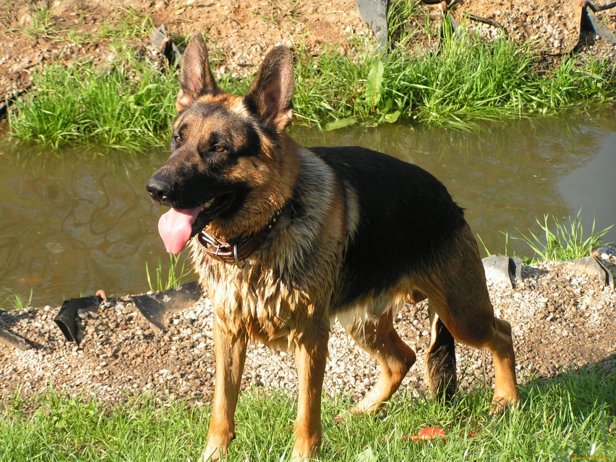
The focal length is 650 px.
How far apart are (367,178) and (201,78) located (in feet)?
3.18

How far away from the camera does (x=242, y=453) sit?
3.17 meters

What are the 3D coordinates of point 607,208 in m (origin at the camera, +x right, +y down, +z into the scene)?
(2.95, -0.22, 6.37)

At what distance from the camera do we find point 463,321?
11.8 ft

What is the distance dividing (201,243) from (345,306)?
32.7 inches

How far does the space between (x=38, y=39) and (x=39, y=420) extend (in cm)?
613

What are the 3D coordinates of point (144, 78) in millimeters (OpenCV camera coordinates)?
(-1897, -1772, 7496)

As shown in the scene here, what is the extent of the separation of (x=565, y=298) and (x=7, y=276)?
4.50m

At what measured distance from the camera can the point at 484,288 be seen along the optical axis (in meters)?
3.67

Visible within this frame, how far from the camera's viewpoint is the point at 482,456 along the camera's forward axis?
9.70 feet

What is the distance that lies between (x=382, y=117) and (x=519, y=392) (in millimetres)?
4583

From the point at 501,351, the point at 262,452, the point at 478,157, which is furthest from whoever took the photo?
the point at 478,157

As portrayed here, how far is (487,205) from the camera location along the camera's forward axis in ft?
21.0

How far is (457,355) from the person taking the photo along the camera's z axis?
4434mm

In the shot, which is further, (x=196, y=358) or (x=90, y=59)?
(x=90, y=59)

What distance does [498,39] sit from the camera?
8.28m

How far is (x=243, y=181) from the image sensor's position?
9.23 feet

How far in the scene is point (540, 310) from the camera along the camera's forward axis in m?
4.77

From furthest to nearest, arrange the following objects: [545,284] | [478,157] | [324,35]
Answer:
[324,35], [478,157], [545,284]

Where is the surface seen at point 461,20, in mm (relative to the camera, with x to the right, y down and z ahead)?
(2067, -2833, 8711)

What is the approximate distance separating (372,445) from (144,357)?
1746mm

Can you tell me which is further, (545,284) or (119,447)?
(545,284)

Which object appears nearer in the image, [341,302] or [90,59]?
[341,302]
